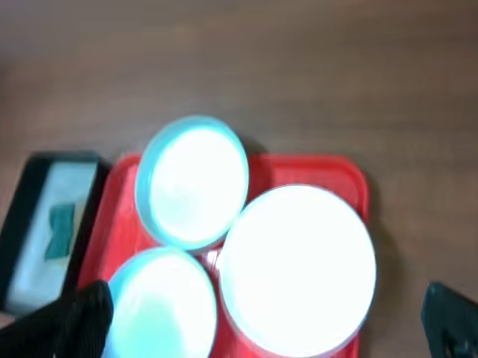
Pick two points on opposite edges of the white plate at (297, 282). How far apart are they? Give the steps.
True size ≈ 17.9 cm
Edges: (220, 270), (375, 270)
Size in the image = 375 - 220 = 155 px
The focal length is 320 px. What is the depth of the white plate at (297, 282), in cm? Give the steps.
Depth = focal length · true size / size in the image = 320 · 17.9 / 155 = 37.0 cm
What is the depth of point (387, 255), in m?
0.360
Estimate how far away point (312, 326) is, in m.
0.347
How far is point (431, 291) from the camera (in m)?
0.091
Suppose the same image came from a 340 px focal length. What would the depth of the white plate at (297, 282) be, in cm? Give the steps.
Depth = focal length · true size / size in the image = 340 · 17.9 / 155 = 39.3 cm
